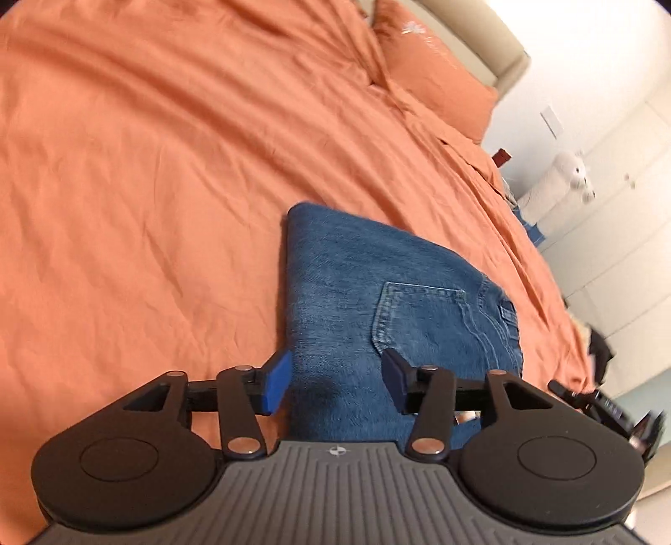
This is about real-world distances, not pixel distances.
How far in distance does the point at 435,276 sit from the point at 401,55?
0.87 metres

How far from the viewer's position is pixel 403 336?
0.24 metres

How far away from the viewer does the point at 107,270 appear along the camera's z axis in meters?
0.15

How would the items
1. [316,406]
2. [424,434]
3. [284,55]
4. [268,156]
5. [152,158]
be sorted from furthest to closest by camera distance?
[284,55] > [268,156] > [152,158] > [316,406] > [424,434]

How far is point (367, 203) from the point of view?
1.180 feet

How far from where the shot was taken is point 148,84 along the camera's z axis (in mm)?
236

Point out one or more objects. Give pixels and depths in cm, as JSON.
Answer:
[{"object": "orange bed cover", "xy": [147, 168], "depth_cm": 20.4}, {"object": "folded blue jeans", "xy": [378, 302], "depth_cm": 24.4}]

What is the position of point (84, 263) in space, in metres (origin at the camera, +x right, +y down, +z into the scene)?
(-0.155, -0.010, 0.145)

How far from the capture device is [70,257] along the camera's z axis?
5.50 inches

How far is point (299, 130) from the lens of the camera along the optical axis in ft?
1.18

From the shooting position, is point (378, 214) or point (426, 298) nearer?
point (426, 298)

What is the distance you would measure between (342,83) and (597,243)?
2248mm

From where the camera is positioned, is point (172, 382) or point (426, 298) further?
point (426, 298)

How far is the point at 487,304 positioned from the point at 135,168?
1.230ft

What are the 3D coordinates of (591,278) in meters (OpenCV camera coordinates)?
(1.886, -0.003, 1.745)

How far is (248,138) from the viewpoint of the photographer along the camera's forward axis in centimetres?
28.8

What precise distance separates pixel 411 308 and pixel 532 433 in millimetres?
204

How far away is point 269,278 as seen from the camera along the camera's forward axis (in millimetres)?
227
